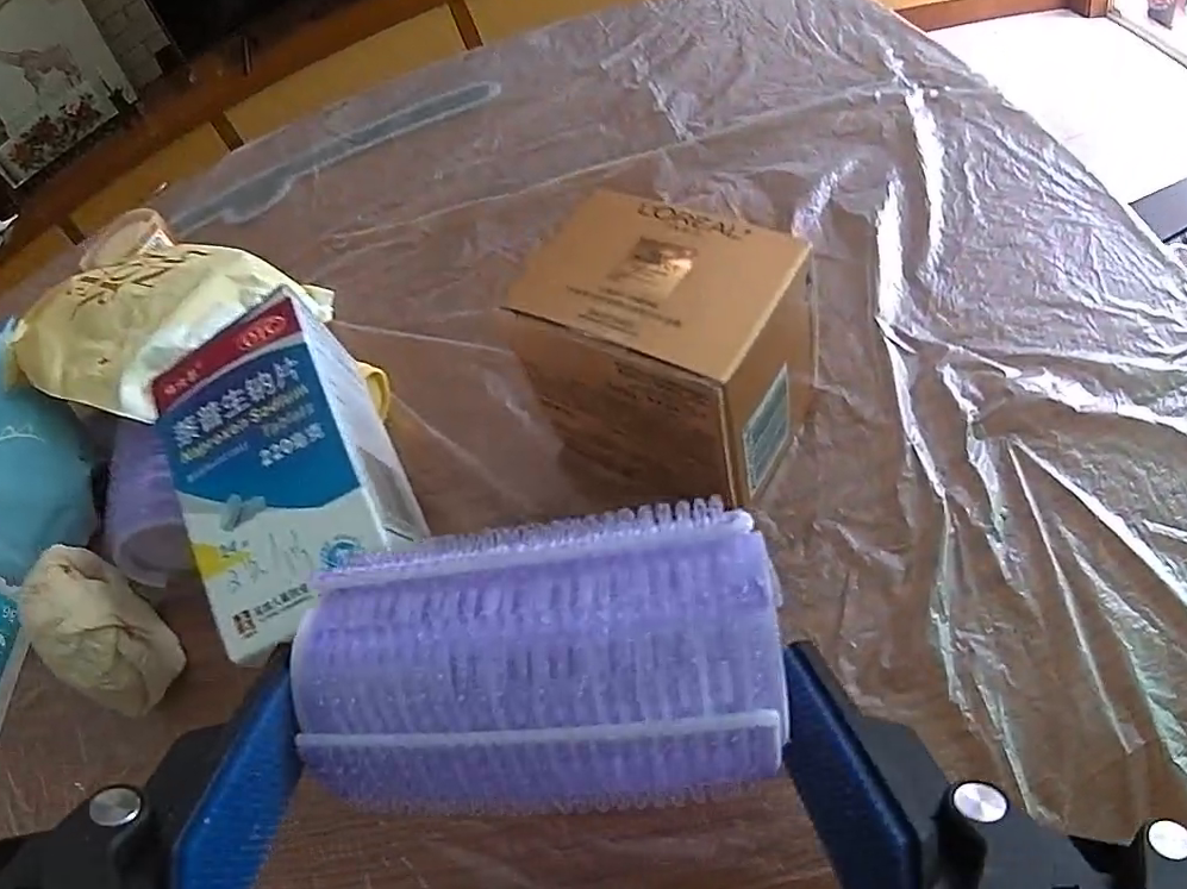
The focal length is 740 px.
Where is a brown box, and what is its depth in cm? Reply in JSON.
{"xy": [660, 332], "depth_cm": 14.3}
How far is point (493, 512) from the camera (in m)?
0.199
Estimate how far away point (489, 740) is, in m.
0.097
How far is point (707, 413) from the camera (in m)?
0.142
